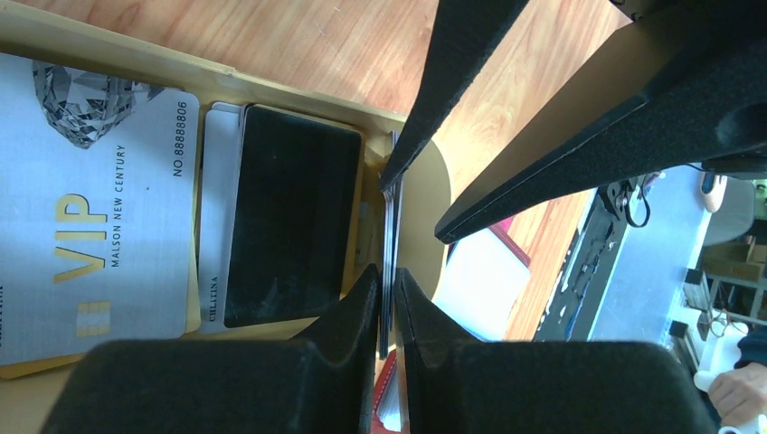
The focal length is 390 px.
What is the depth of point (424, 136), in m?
0.09
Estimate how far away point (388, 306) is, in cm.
12.2
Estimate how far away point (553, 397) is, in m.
0.03
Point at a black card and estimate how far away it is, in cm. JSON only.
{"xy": [299, 166], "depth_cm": 15.7}
